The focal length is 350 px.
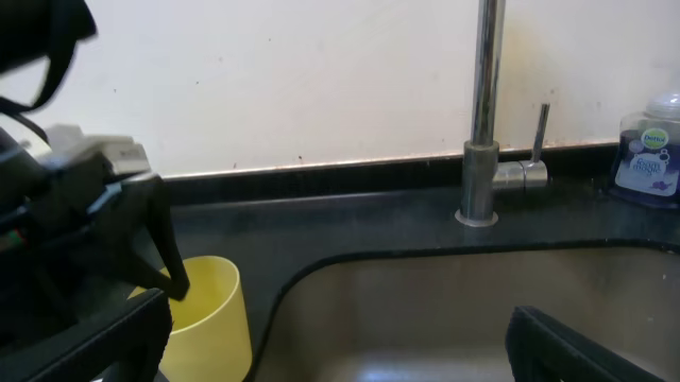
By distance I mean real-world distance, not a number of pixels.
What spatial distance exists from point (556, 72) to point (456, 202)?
0.728 feet

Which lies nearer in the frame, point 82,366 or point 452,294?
point 82,366

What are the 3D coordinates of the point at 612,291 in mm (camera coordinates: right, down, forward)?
(296, 105, 372)

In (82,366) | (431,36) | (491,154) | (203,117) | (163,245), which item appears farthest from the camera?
(203,117)

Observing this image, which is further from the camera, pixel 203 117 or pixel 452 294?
pixel 203 117

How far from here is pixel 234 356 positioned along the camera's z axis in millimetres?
238

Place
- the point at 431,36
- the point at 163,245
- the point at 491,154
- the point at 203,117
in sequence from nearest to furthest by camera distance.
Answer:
the point at 163,245 < the point at 491,154 < the point at 431,36 < the point at 203,117

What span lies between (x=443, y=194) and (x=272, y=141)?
0.255 meters

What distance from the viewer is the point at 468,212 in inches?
16.31

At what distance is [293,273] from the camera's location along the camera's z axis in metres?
0.362

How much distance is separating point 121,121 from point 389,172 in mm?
397

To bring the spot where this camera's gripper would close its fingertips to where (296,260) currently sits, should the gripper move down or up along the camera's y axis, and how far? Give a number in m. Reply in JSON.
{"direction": "down", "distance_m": 0.038}

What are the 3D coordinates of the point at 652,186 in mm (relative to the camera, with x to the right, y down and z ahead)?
(388, -10, 425)

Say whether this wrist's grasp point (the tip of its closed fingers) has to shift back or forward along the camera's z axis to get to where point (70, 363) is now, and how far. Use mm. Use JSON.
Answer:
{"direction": "back", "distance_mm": 34}

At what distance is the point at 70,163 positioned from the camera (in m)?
0.193

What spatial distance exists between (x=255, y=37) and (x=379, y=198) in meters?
0.271

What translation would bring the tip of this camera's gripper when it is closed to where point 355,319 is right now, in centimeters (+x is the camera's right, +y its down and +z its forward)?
(1.9, 11.0, 30.2)

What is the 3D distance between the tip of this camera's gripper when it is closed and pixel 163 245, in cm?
15.9

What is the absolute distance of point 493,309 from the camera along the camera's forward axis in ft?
1.277

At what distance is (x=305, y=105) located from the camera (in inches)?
19.14

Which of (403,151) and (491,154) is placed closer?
(491,154)

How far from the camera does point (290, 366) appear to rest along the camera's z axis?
0.328 meters

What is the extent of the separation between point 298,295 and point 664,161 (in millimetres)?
456

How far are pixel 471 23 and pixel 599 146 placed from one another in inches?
9.98

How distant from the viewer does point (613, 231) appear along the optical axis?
378mm

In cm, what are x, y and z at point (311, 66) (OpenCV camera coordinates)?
(-3.5, -17.2, 46.5)

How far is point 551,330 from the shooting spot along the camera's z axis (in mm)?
80
